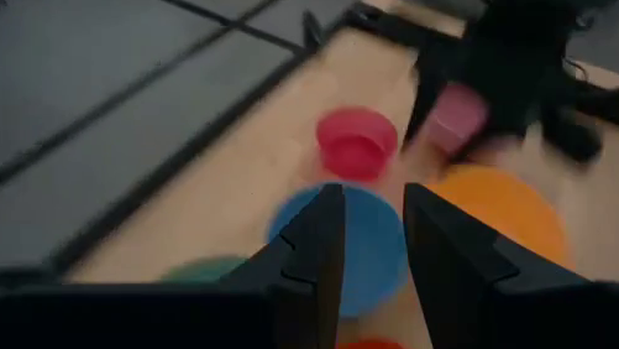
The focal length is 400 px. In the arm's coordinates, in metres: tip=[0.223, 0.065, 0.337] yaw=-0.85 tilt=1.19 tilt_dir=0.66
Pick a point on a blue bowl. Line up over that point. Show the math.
Blue bowl: at (376, 249)
Where the gripper would land: below the picture
Error right in the picture ≈ 0.073 m
Error up in the picture ≈ 0.189 m
Picture right, in the arm's axes = (cos(yaw), sin(yaw)) = (cos(-0.85), sin(-0.85)) = (0.660, -0.751)
Picture up, in the arm's axes = (-sin(yaw), cos(yaw)) = (0.751, 0.660)
Move = error right · picture right + error up · picture up = 0.073 · (0.660, -0.751) + 0.189 · (0.751, 0.660) = (0.190, 0.070) m
Target = tip + move = (0.223, 0.065) + (0.190, 0.070) = (0.413, 0.135) m
Length of the move = √(0.190² + 0.070²) = 0.202 m
Lined up before the move (within 0.02 m)? 0.202 ≥ 0.02, so no
